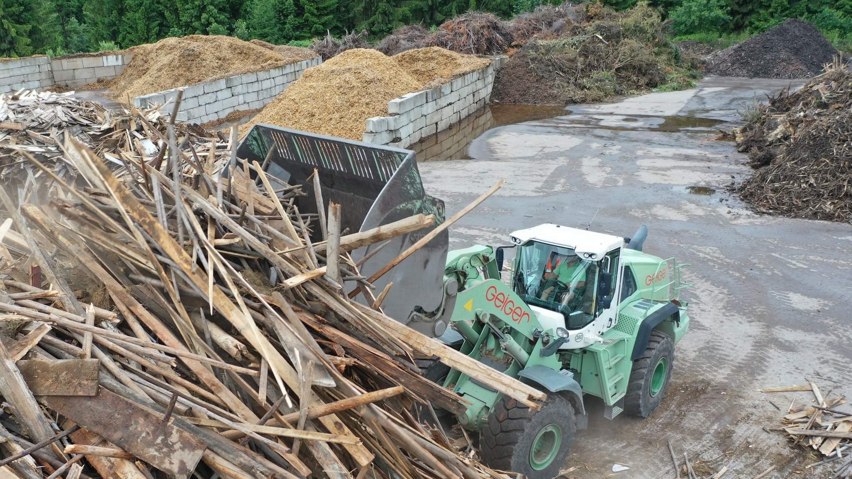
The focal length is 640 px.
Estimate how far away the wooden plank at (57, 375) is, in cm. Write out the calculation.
Endpoints: (16, 365), (99, 365)
Real size: about 36.8 cm
Size in the image = 99 - 16 = 83 px
Depth = focal length * real size / size in the image = 640 * 36.8 / 83 = 283.8 cm
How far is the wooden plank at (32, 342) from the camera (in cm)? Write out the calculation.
Endpoints: (11, 358), (49, 325)
Real size: about 23.4 cm
Size in the image = sqrt((49 - 11)^2 + (358 - 325)^2) = 50 px
Depth = focal length * real size / size in the image = 640 * 23.4 / 50 = 299.5 cm
